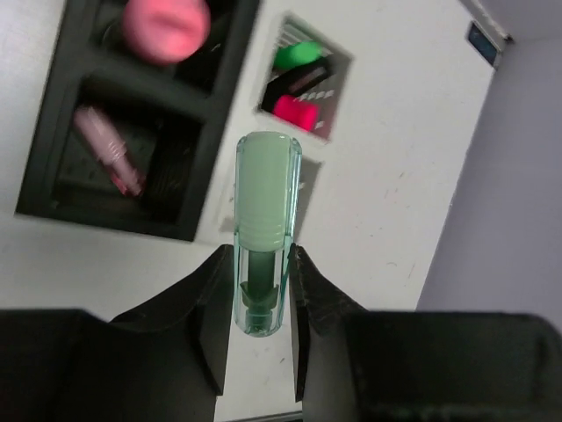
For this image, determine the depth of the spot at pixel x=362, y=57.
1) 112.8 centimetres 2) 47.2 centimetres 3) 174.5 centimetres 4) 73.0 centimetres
2) 47.2 centimetres
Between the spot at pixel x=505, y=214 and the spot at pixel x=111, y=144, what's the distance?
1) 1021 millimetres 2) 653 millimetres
2) 653 millimetres
